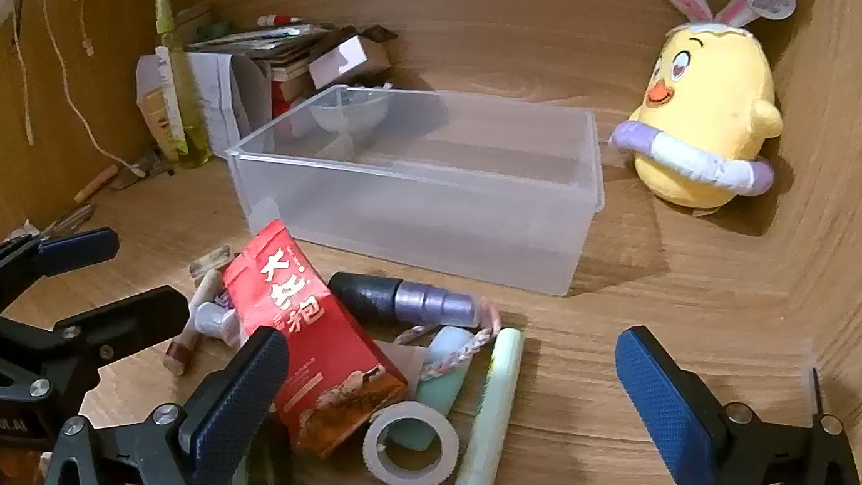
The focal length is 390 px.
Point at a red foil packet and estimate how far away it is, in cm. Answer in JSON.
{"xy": [315, 339], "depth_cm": 16.6}
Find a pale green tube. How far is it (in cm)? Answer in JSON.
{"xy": [490, 421], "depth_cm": 15.9}
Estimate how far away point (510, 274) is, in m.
0.245
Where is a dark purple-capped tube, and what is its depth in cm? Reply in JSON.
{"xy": [409, 302], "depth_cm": 20.8}
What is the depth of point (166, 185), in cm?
37.2
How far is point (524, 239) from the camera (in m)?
0.225
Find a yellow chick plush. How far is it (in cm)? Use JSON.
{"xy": [703, 131], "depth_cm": 25.6}
